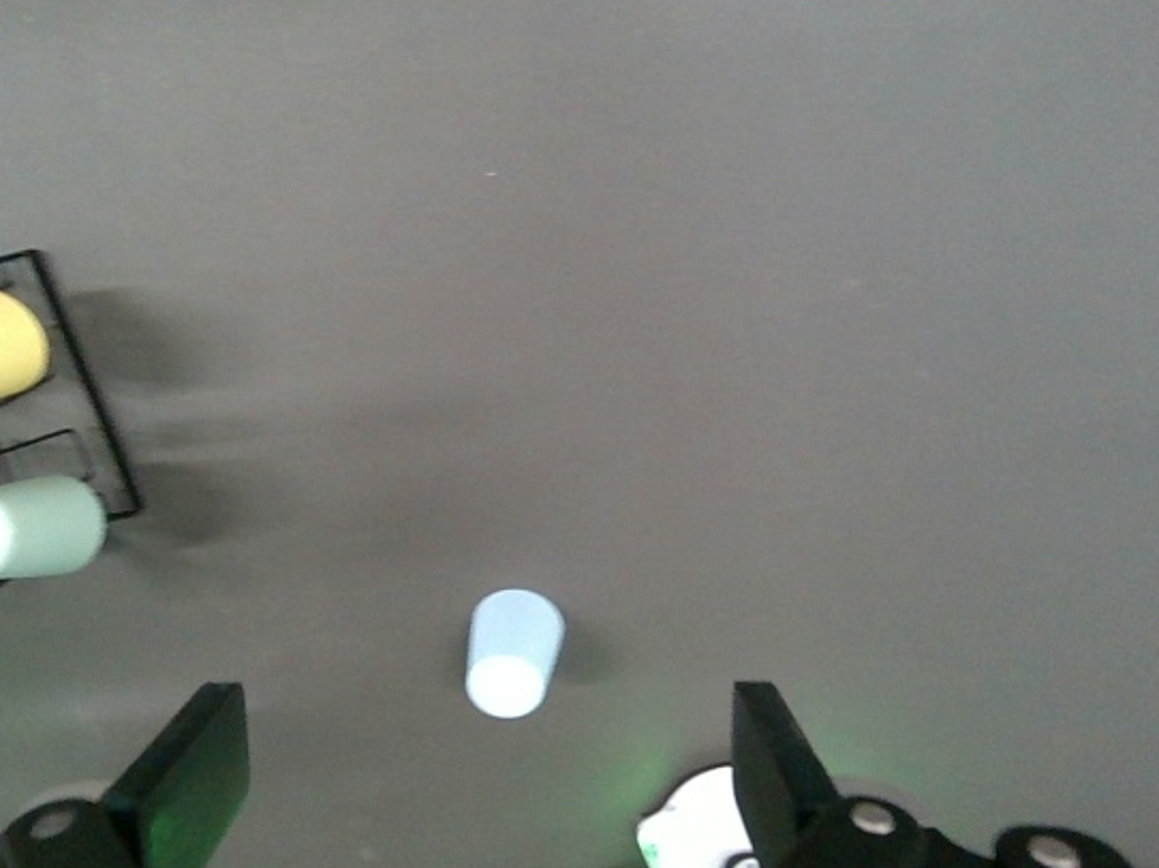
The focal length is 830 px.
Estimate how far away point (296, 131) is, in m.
0.583
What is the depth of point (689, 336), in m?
0.610
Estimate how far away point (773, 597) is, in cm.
67.9
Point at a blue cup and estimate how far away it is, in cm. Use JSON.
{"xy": [514, 653], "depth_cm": 62.4}
